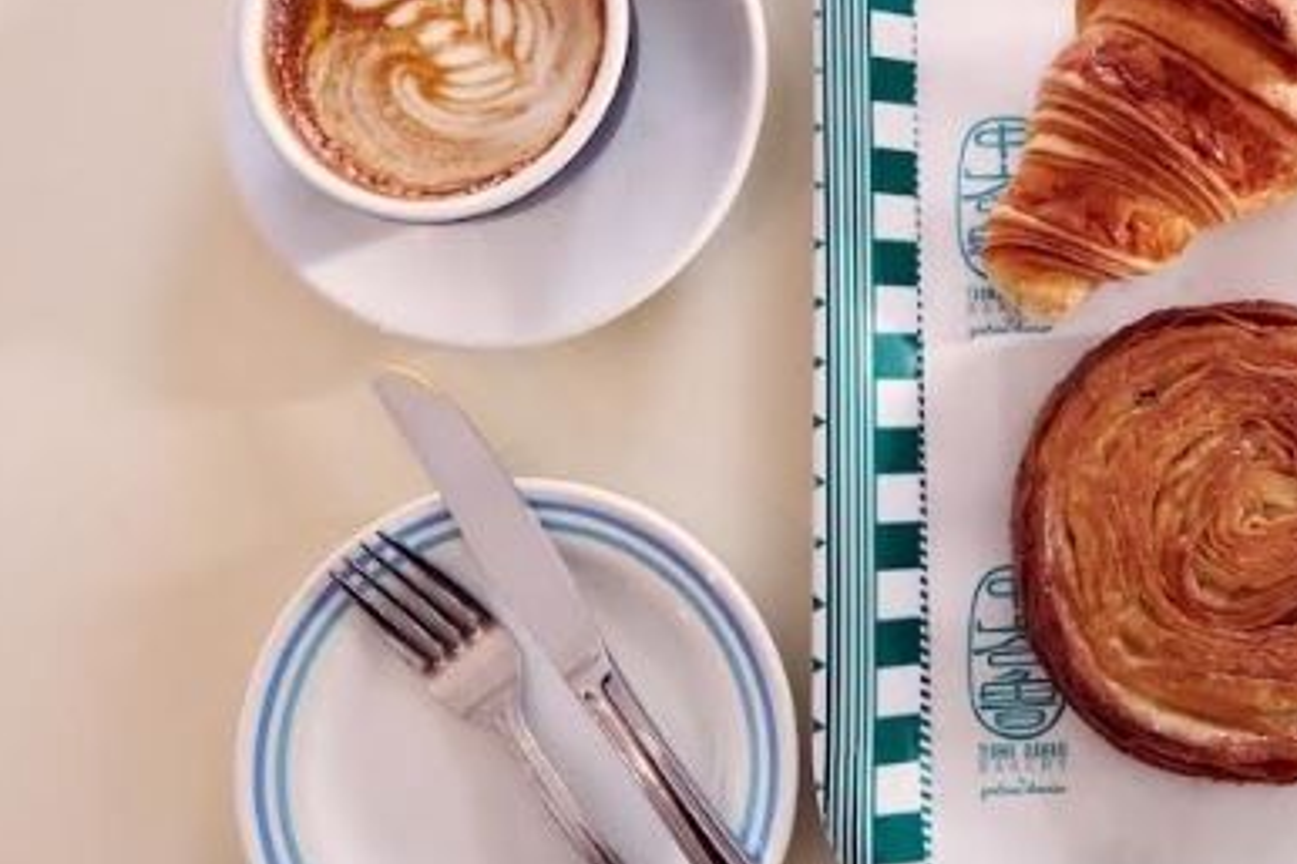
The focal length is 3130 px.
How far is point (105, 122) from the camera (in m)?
0.875
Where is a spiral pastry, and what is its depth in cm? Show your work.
Position in the image: (1238, 542)
Endpoints: (1197, 307), (1275, 781)
Span in the image = √((1275 - 1197)² + (781 - 307)²) = 480 px
Real span ≈ 12.6 cm
Distance from the camera = focal length × real span / span in the image = 3130 × 12.6 / 480 = 82.2 cm
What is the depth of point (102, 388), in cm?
86.7
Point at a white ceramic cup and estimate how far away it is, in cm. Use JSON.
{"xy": [539, 163], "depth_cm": 79.5}
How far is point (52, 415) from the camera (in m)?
0.867
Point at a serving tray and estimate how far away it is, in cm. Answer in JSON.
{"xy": [885, 294], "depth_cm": 85.2}
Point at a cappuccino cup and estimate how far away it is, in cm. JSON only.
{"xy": [441, 25], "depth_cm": 81.0}
